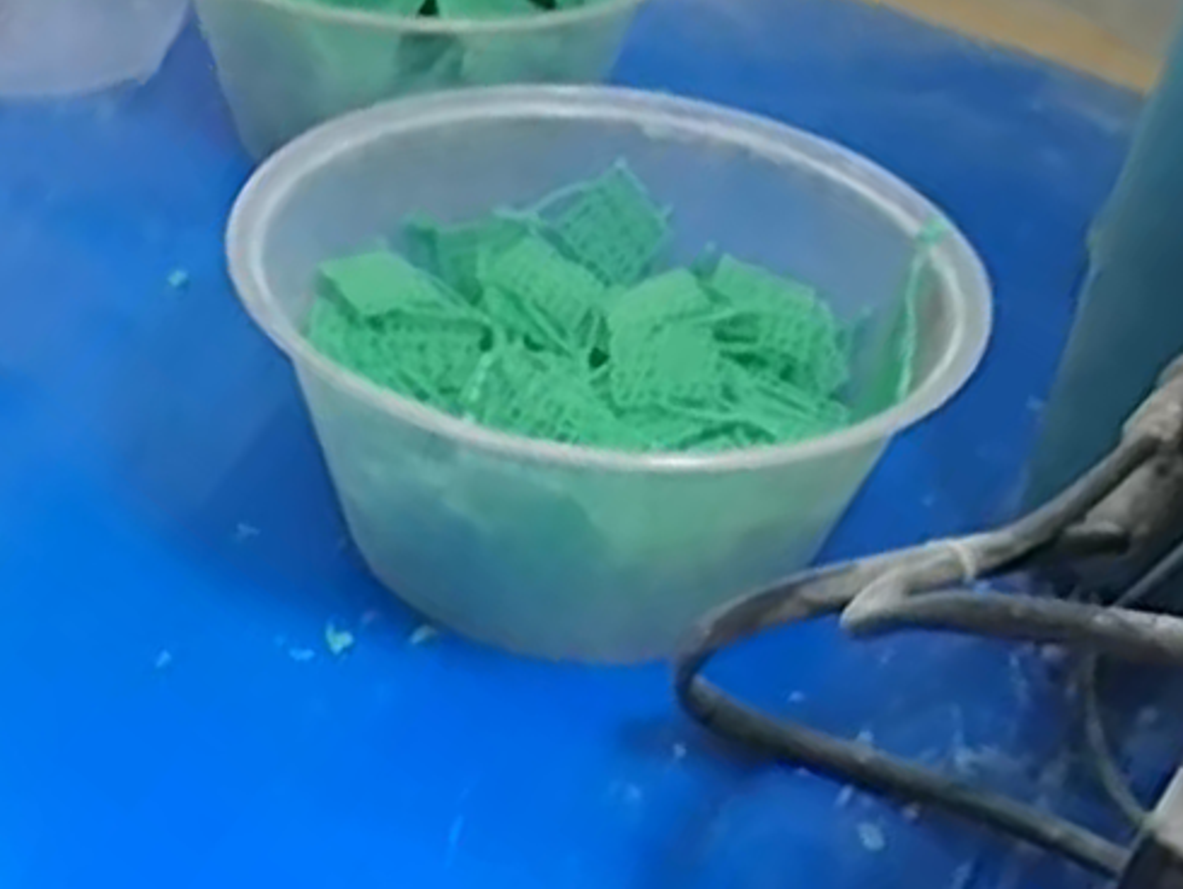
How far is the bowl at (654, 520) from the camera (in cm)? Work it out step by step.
Edge pixels: (234, 288), (992, 288)
Actual size: about 18.6 cm
Size in pixels = 992 - 234 = 758 px
Focal length: about 1670 px
Depth = focal length * actual size / size in pixels = 1670 * 18.6 / 758 = 41.0 cm
